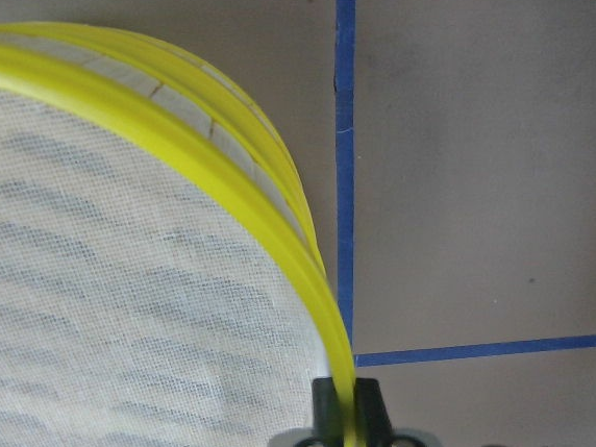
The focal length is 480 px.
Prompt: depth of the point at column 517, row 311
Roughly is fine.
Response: The depth is 321 mm.

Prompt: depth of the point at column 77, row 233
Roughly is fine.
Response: The depth is 176 mm.

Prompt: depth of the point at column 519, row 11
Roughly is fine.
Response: The depth is 257 mm.

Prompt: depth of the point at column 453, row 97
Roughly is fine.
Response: The depth is 269 mm.

